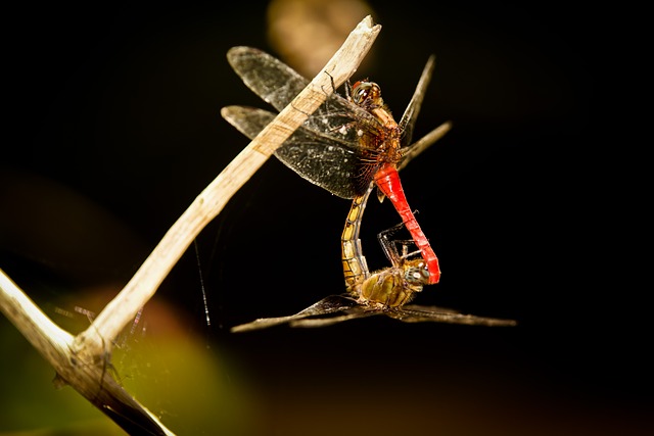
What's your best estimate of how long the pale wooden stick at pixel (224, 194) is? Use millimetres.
89
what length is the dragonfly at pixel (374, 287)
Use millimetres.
61
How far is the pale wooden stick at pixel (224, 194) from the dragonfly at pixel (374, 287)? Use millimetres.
37
